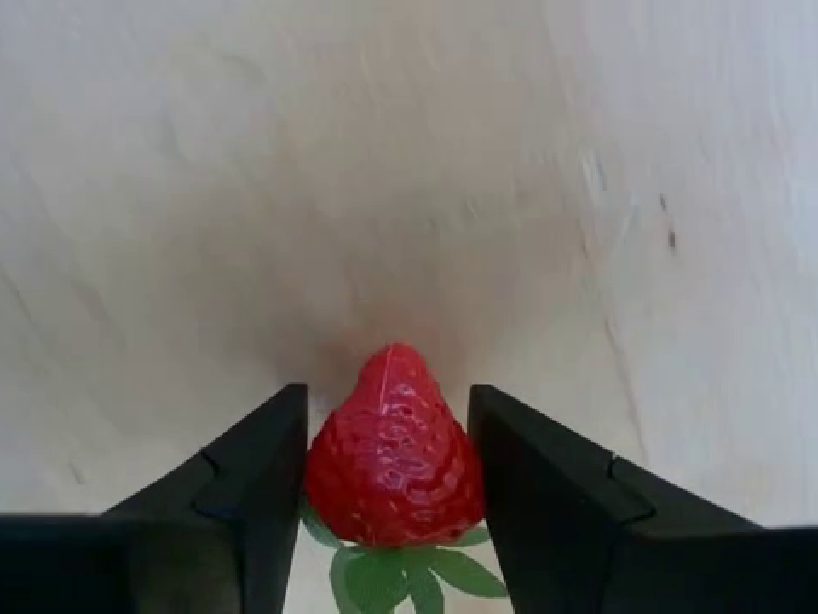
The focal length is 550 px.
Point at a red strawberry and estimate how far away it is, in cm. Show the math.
Position in the image: (392, 469)
Edge pixels: (348, 398), (431, 543)
Size in pixels = √((431 − 348)² + (543 − 398)²) = 167 px
Actual size ≈ 2.6 cm
Depth = focal length × actual size / size in pixels = 550 × 2.6 / 167 = 8.6 cm
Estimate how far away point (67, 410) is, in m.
0.115
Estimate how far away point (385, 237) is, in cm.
10.3
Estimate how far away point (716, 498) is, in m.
0.126
